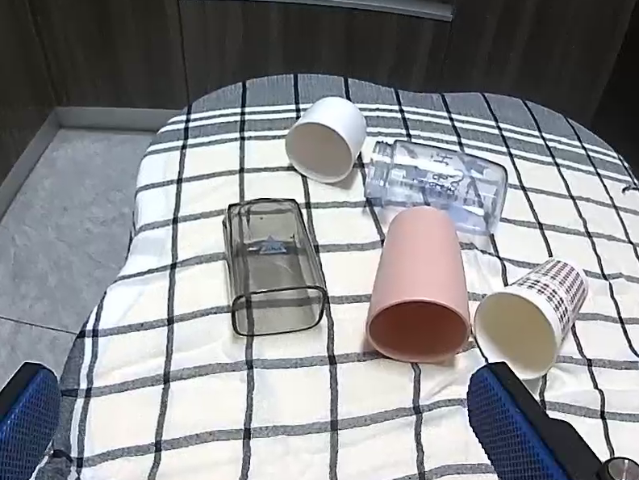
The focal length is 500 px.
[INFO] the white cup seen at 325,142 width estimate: 6.3 cm
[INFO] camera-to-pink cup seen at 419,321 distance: 35.9 cm
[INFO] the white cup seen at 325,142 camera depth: 45.5 cm
